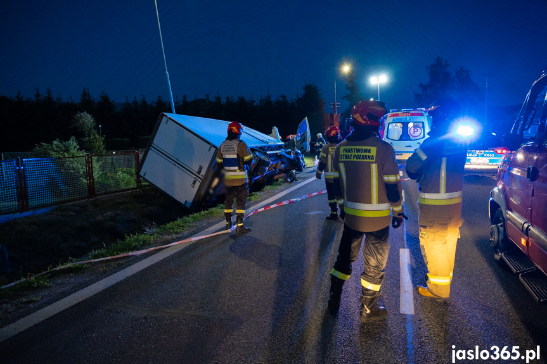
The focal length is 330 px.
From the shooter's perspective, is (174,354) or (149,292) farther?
(149,292)

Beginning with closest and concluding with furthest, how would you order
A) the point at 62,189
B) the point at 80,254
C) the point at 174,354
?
the point at 174,354 → the point at 80,254 → the point at 62,189

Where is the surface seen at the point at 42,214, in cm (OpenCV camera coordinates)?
(-567, 81, 817)

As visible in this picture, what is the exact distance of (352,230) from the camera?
124 inches

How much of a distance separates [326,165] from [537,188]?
411 centimetres

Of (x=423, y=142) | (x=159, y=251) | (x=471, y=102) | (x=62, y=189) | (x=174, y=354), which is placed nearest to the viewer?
(x=174, y=354)

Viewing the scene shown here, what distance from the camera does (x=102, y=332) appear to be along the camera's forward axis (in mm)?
2971

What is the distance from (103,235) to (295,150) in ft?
29.7

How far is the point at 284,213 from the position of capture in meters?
7.68

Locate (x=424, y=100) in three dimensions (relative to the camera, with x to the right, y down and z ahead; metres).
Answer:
(22.98, -12.40, 50.47)

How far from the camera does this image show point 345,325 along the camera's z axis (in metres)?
2.96

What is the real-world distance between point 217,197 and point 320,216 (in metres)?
4.20

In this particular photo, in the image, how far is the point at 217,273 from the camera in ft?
13.9

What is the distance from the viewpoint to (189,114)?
50.9 metres

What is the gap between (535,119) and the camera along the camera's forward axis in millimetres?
3678

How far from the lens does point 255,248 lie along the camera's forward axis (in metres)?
5.22

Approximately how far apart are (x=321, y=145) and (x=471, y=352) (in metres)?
8.06

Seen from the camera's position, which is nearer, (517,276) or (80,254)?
(517,276)

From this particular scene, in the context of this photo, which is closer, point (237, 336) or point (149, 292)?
point (237, 336)

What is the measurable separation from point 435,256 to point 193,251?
3.43 meters

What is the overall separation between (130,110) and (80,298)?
47.4m

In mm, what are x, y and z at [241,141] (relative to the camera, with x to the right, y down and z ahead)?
(-587, -752, 6164)

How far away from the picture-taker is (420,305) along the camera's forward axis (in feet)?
10.7
